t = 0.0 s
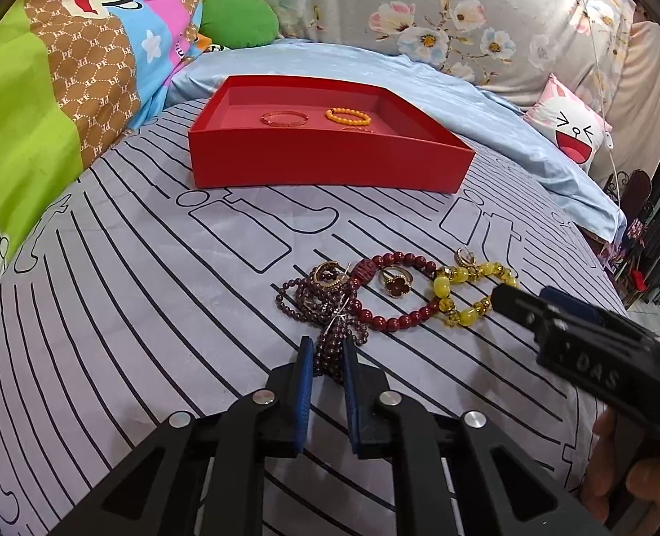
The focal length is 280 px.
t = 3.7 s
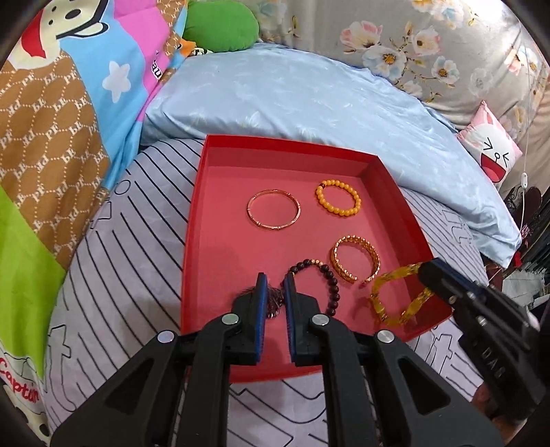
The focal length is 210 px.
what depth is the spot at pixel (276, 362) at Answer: 14.7 cm.
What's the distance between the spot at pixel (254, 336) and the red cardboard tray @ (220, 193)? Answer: 19.3 cm.
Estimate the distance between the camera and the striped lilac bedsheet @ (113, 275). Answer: 15.4 cm.
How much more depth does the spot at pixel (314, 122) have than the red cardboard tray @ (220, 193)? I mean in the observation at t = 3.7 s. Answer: 8.0 cm.
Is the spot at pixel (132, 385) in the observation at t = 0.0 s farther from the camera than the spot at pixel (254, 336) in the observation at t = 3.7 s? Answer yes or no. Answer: Yes.
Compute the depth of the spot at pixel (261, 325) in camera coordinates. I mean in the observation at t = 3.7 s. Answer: 7.4 cm.
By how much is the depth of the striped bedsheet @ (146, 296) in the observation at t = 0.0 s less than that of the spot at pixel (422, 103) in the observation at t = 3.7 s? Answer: 66.5 cm.
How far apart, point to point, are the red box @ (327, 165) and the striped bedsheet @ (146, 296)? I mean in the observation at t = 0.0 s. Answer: 15.5 cm.
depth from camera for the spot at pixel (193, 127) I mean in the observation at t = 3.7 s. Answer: 28.1 cm.
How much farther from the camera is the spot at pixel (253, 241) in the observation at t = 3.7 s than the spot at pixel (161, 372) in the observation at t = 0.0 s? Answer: 10.5 cm.
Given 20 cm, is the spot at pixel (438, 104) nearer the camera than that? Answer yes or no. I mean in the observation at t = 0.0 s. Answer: No.
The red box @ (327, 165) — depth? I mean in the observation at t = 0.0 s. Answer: 20.2 cm.
